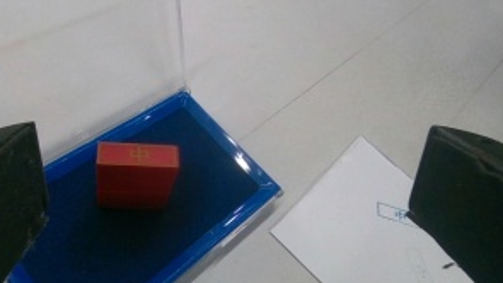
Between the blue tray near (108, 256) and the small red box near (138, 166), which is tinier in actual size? small red box
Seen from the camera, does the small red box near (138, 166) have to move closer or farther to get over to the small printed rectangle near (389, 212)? farther
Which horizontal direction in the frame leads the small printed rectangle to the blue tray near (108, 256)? left
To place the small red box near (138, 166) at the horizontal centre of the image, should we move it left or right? right
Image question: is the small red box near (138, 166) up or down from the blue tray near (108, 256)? up
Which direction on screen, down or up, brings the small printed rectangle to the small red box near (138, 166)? up
